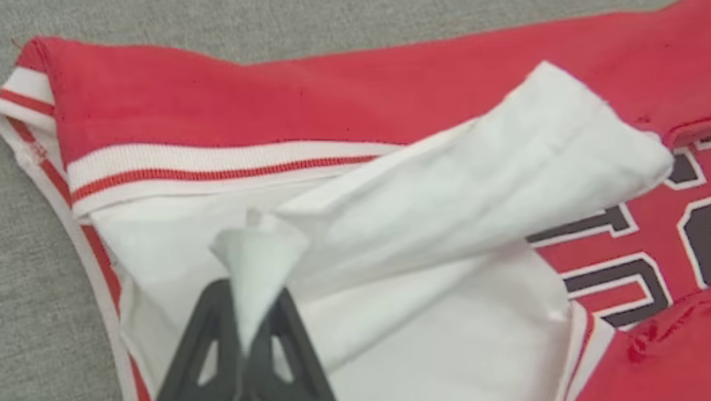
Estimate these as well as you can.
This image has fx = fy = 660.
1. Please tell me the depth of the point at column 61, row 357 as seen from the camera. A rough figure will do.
17 cm.
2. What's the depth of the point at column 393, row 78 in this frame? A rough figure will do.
24 cm.
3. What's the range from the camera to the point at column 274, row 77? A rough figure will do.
21 cm.
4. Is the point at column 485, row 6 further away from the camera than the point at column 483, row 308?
Yes.
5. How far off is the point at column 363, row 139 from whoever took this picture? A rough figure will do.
22 cm.
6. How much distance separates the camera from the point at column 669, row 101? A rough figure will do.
28 cm.
